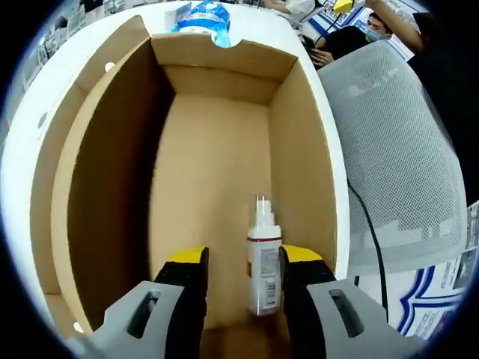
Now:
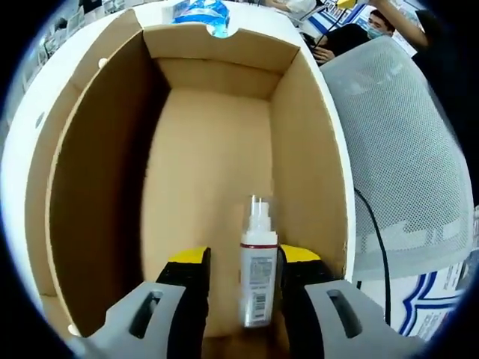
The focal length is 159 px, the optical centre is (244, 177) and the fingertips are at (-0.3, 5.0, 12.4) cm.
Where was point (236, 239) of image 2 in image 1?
[242, 235]
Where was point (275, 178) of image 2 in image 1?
[274, 179]
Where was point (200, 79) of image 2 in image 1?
[203, 85]
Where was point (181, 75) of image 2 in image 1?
[186, 81]
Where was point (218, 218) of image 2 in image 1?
[220, 216]
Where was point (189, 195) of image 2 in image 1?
[195, 194]
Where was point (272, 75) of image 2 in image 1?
[271, 82]
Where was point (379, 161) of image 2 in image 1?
[375, 162]
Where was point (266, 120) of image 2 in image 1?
[264, 125]
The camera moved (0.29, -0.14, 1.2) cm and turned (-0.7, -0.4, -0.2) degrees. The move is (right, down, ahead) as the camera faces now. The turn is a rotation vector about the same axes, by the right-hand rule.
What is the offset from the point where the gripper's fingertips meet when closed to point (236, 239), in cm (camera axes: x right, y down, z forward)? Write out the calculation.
Same point in image 1: (242, 235)
Lens distortion: small
Corrected for the turn = (242, 235) rotated by (0.7, 0.4, 0.2) degrees = (243, 233)
Parallax in x = 243 − 236 = 7 px, too small to triangulate
Estimated depth ≈ 13.5 cm
Right of the camera ≈ -0.8 cm
Down from the camera ≈ 5.6 cm
From the fingertips = (right, down, depth) − fingertips = (-0.8, 5.6, 13.5) − (-0.3, 5.0, 12.4) = (-0.5, 0.6, 1.1) cm
Between the fingers? maybe
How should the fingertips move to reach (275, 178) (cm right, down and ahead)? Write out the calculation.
Same point in image 1: (274, 179)
Lens distortion: small
Corrected for the turn = (274, 179) rotated by (0.7, 0.4, 0.2) degrees = (275, 177)
Parallax in y = 177 − 178 = -1 px, too small to triangulate
Estimated depth ≈ 15.4 cm
Right of the camera = (x − centre x) × depth ÷ focal length = (275 − 244) × 15.4 ÷ 159 = 3.0 cm
Down from the camera = (y − centre y) × depth ÷ focal length = (178 − 177) × 15.4 ÷ 159 = 0.1 cm
From the fingertips = (right, down, depth) − fingertips = (3.0, 0.1, 15.4) − (-0.3, 5.0, 12.4) = (3.3, -4.9, 3.0) cm
Between the fingers? no
